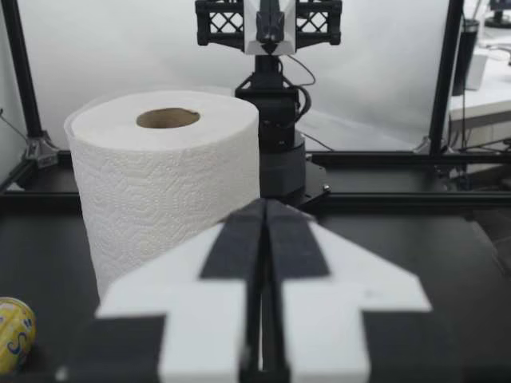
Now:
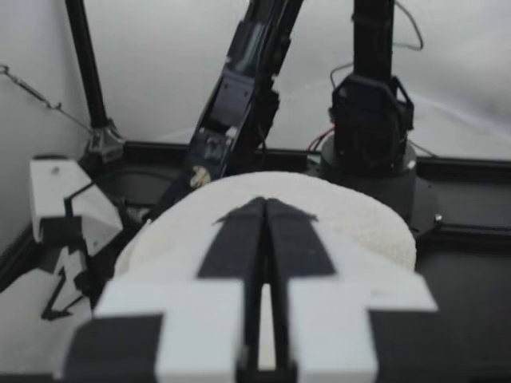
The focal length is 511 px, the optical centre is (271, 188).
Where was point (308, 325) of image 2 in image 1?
on the gripper
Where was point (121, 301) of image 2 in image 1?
on the gripper
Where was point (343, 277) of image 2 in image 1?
on the gripper
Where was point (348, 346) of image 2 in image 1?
on the gripper
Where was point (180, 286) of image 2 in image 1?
on the gripper
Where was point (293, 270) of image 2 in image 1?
on the gripper
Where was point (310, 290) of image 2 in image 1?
on the gripper
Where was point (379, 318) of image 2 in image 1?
on the gripper
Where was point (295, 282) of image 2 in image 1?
on the gripper
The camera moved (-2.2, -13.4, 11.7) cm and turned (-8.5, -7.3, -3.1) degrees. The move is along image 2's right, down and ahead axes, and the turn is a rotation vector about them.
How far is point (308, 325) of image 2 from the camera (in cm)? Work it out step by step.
Same point in image 1: it moves with the camera, so can't triangulate
Depth by eye ≈ 6.1 cm
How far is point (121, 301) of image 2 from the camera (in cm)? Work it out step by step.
Same point in image 1: it moves with the camera, so can't triangulate
Depth by eye ≈ 6.5 cm
